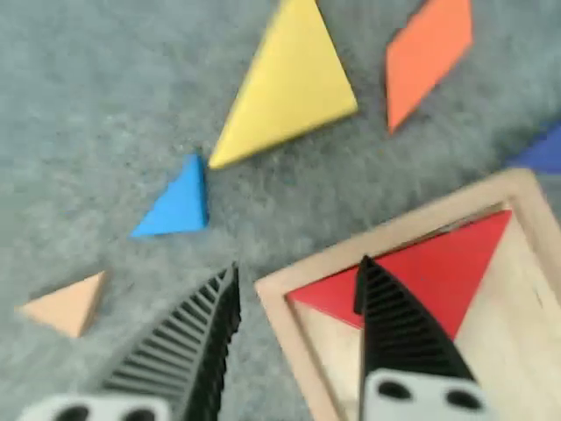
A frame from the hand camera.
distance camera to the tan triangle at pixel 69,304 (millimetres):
164
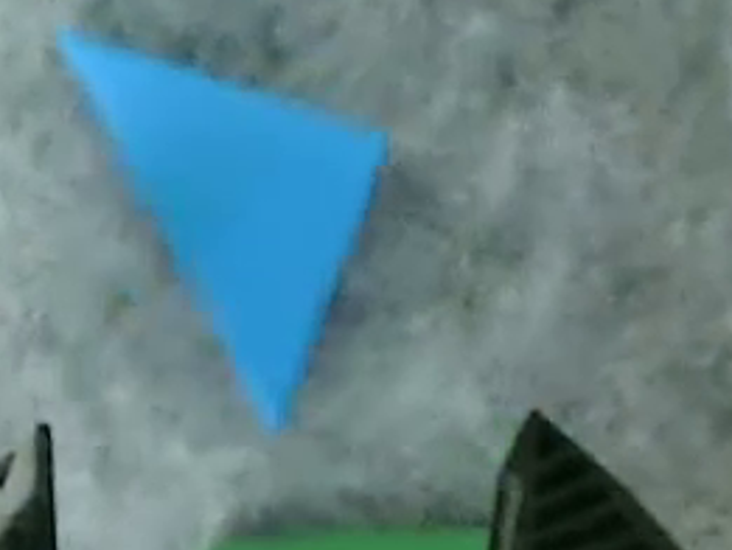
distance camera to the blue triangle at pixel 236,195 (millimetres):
122
